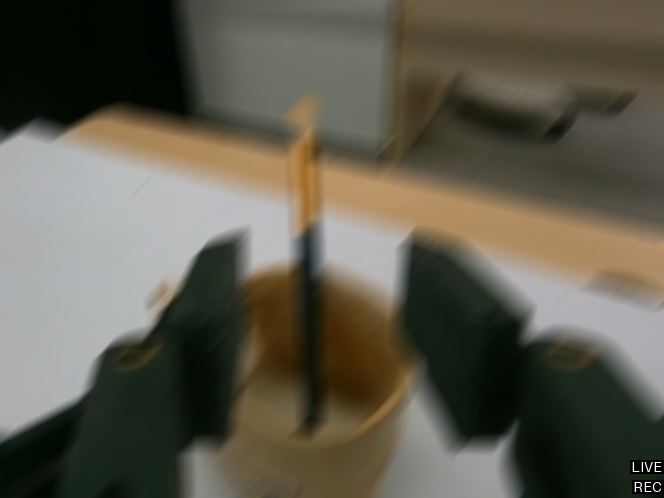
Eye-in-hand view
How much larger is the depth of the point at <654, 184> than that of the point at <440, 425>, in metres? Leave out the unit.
1.26
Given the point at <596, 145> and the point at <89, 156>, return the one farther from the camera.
point at <596, 145>
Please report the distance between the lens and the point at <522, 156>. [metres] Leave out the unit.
1.61
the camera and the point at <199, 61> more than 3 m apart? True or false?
false
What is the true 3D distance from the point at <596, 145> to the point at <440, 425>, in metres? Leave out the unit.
1.72
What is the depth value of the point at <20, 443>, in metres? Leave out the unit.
0.06
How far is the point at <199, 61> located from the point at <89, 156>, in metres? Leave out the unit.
1.31
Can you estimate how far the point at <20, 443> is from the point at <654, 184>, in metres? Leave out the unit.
1.74
